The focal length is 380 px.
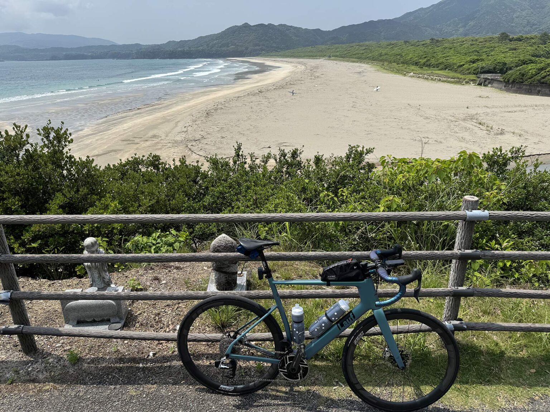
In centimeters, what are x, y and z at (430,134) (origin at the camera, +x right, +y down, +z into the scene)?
(757, -350, 1831)

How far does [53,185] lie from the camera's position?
583cm

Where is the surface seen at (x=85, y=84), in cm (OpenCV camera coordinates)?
(-2642, -1694, 5231)

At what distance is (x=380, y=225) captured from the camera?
5.07m

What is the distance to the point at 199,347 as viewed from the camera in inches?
137

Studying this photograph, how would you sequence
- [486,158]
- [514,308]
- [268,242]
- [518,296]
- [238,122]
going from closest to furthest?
1. [268,242]
2. [518,296]
3. [514,308]
4. [486,158]
5. [238,122]

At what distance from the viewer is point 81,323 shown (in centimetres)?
364

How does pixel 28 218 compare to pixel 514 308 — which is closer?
pixel 28 218

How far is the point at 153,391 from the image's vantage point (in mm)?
3020

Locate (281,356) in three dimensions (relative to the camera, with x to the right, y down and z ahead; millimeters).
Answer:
(53, 1140, 2848)

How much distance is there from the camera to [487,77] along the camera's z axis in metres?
38.5

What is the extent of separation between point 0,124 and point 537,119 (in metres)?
31.5

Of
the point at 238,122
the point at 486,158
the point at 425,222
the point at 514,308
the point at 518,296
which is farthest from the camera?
the point at 238,122

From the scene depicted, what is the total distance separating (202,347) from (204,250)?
2459 millimetres

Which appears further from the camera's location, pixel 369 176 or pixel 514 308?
pixel 369 176

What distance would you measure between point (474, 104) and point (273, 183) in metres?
23.7

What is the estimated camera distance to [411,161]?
674 cm

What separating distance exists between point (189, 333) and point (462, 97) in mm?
32239

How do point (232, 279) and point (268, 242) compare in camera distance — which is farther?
point (232, 279)

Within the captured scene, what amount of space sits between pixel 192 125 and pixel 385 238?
1870cm

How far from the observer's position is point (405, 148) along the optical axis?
16141mm

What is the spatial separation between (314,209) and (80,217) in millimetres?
3738

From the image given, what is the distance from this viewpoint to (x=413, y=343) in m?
3.24
